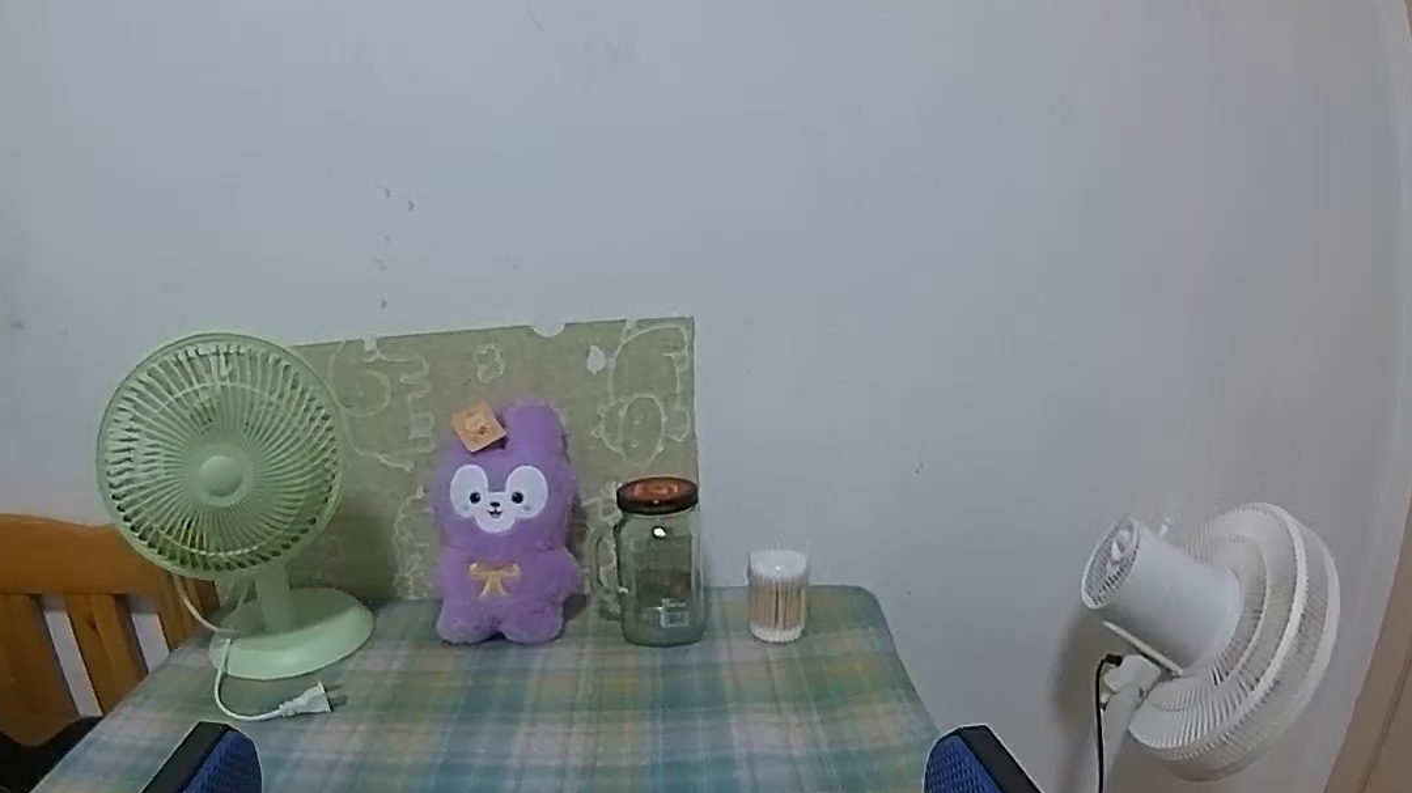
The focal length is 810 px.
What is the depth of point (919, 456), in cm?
76.8
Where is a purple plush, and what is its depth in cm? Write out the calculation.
Position in the image: (505, 568)
Edge pixels: (502, 413), (506, 638)
Size in the image = sqrt((506 - 502)^2 + (638 - 413)^2) = 225 px
Actual size: about 21.1 cm
Distance from the camera = focal length * actual size / size in the image = 810 * 21.1 / 225 = 76.0 cm
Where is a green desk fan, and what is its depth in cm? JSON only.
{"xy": [221, 437], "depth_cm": 59.9}
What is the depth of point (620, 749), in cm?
56.9
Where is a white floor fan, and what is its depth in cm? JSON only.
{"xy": [1225, 615], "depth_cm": 58.1}
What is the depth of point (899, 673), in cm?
63.1
